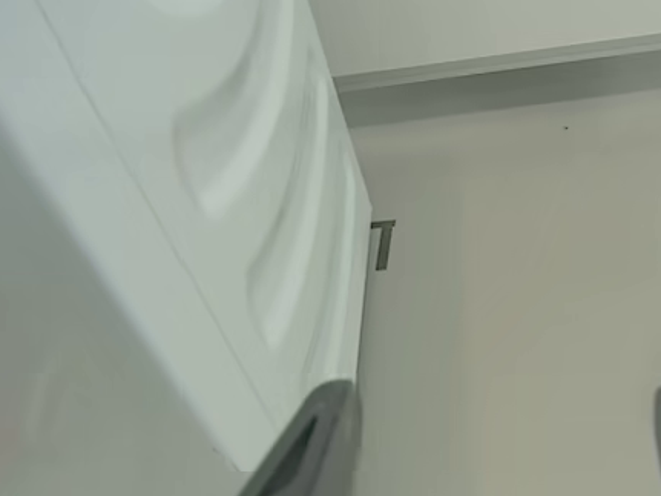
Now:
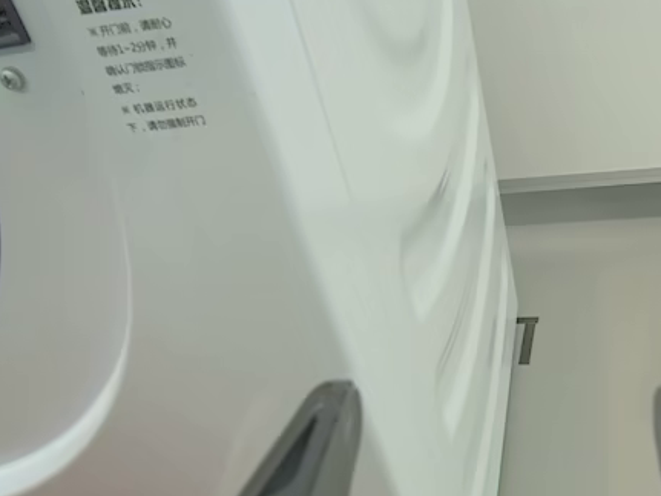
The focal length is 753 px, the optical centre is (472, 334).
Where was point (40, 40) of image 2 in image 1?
out of view
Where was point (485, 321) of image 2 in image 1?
[321, 226]
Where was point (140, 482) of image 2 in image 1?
out of view
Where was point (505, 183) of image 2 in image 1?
[344, 78]
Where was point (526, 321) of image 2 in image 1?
[382, 225]
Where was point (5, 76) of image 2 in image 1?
out of view
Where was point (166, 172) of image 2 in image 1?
out of view
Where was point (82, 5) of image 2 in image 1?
out of view
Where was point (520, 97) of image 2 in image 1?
out of view
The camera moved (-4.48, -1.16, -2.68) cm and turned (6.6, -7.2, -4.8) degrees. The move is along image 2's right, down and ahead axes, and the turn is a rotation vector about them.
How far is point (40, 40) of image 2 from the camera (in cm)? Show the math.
Same point in image 1: out of view, so can't triangulate
Depth by eye ≈ 24.5 cm
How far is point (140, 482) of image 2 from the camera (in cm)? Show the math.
Same point in image 1: out of view, so can't triangulate
Depth by eye ≈ 36.3 cm
